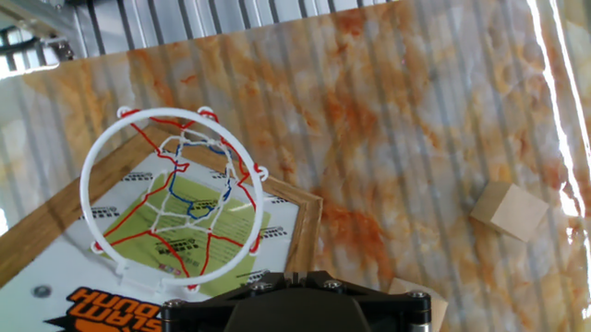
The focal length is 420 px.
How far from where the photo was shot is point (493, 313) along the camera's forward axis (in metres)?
0.60

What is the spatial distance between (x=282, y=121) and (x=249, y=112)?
0.05 m

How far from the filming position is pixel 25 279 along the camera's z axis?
30.5 centimetres

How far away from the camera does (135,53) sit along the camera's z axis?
0.56 meters

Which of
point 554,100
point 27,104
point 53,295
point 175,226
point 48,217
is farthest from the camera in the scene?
point 554,100

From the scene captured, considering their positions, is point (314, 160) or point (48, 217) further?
point (314, 160)

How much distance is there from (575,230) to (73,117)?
0.72 meters

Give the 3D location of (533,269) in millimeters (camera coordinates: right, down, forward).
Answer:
(337, 141, 603)

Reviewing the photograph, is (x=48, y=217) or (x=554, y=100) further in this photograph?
(x=554, y=100)

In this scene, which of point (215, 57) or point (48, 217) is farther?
point (215, 57)

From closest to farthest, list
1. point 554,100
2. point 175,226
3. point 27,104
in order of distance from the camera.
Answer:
1. point 175,226
2. point 27,104
3. point 554,100

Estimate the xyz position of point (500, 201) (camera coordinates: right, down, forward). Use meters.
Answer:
(0.258, 0.038, 0.538)

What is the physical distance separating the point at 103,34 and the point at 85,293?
0.38 metres

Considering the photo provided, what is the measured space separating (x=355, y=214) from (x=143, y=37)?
1.241ft

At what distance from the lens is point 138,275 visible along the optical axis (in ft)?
1.12

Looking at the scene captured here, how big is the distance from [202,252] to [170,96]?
254mm

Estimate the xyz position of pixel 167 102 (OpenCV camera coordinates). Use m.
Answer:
(-0.179, -0.094, 0.569)

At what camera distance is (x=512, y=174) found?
0.60 meters

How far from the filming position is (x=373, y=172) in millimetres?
587

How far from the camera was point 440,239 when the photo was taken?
59.5 centimetres

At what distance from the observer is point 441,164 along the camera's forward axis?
1.938ft

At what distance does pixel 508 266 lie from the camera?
0.60 m

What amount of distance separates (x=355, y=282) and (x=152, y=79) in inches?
15.63
